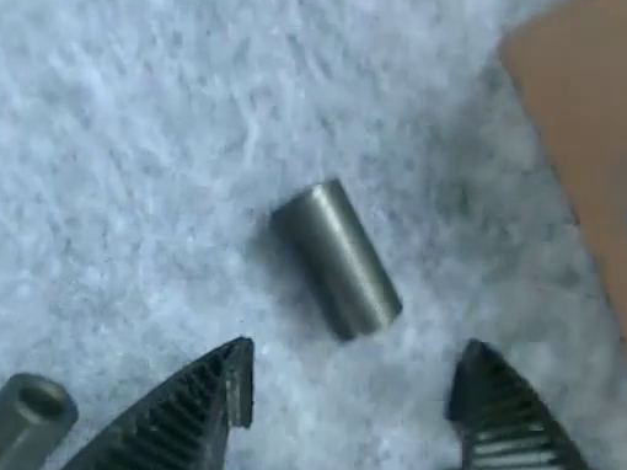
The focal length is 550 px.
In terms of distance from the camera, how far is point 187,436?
91 mm

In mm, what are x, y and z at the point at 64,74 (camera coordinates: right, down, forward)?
(-57, -36, 126)

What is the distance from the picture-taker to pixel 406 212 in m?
0.14

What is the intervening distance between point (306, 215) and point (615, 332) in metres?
0.09

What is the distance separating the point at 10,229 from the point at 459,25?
0.12 metres

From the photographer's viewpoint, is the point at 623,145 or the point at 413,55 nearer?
the point at 623,145

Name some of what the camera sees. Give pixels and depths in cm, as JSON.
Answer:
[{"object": "box", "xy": [606, 121], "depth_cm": 11.0}, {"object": "dark sleeve", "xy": [337, 260], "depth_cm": 12.0}]

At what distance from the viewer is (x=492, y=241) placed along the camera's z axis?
0.457 ft

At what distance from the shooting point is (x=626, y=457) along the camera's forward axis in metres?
0.15

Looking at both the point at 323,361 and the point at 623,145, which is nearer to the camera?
the point at 623,145

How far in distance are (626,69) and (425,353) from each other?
0.251 ft

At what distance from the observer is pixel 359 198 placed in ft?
0.44

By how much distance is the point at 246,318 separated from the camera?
0.442 ft

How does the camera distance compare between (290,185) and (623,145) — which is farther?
(290,185)

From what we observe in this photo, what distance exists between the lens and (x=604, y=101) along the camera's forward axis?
108 mm

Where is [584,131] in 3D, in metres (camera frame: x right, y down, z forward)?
(0.057, -0.022, 0.119)

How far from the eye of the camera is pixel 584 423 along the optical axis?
14.6cm

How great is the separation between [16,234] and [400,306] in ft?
0.29
